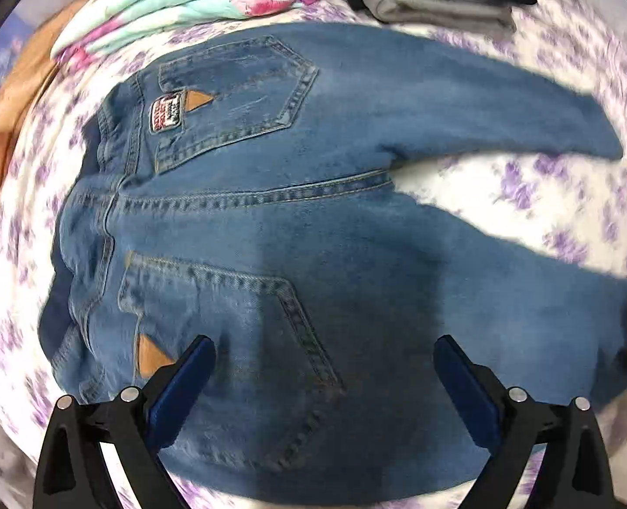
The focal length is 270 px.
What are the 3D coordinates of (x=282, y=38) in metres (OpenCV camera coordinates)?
(-0.028, -0.177, 0.165)

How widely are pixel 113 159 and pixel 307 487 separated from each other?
25.2 centimetres

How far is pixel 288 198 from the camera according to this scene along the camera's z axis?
0.485ft

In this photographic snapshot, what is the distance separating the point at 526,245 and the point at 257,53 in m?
0.252

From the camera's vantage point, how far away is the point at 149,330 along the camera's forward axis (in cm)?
13.0

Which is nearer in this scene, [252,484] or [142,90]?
[252,484]

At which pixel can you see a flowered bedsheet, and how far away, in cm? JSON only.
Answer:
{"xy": [522, 182], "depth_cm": 16.3}

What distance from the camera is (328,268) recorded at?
0.138 m

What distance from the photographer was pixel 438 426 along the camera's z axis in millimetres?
116

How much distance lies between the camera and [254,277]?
136mm

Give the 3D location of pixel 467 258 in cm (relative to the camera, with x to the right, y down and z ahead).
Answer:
(9.2, 0.1, 14.1)

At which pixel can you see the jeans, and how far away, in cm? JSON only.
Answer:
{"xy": [282, 222], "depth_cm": 14.4}

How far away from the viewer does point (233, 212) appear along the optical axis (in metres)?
0.145

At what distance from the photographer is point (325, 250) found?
0.461 feet

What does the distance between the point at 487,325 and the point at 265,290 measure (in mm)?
126

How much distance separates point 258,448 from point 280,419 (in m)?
0.023

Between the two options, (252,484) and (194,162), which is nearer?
(252,484)

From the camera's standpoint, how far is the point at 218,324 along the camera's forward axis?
13.1cm

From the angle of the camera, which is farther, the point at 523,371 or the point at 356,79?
the point at 356,79
